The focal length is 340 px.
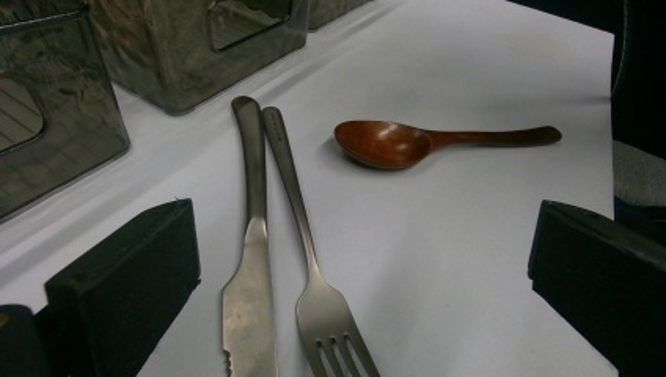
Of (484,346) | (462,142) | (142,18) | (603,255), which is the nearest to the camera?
(603,255)

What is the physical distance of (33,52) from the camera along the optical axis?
13.5 cm

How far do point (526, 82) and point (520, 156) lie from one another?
0.121m

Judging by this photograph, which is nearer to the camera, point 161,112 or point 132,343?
point 132,343

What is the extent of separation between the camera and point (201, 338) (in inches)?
5.32

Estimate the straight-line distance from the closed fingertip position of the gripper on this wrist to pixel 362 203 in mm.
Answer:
81

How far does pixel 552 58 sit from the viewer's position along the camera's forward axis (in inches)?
14.52

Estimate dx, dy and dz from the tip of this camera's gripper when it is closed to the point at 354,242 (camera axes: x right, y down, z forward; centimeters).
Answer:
(0.1, 2.0, 6.3)

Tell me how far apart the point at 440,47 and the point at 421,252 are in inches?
9.97

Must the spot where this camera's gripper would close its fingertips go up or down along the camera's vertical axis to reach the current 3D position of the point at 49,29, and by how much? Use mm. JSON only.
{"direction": "up", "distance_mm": 71}

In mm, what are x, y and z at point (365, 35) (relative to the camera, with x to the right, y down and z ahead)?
(32, -154, 341)

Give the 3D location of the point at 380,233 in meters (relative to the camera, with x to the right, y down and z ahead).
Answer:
(0.025, 0.024, 0.183)

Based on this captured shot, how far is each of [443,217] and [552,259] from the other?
0.122m

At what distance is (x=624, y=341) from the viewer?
6.2cm

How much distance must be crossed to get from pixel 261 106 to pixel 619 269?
22.0 centimetres

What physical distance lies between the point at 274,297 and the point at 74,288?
10.4 centimetres

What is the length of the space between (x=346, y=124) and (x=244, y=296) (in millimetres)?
119

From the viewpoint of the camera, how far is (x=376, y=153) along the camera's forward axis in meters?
0.210

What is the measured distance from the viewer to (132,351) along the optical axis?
6.5 centimetres

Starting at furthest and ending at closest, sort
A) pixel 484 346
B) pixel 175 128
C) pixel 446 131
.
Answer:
pixel 446 131 → pixel 175 128 → pixel 484 346

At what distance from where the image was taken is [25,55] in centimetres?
13.4

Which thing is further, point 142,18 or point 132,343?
point 142,18

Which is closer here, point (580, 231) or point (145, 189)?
point (580, 231)

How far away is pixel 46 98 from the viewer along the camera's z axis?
146mm

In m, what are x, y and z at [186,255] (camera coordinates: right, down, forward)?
(-0.035, 0.016, 0.081)

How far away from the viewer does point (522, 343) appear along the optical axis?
0.503 feet

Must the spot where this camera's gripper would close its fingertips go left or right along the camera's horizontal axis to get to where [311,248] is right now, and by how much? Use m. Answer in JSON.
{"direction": "left", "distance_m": 0.020}
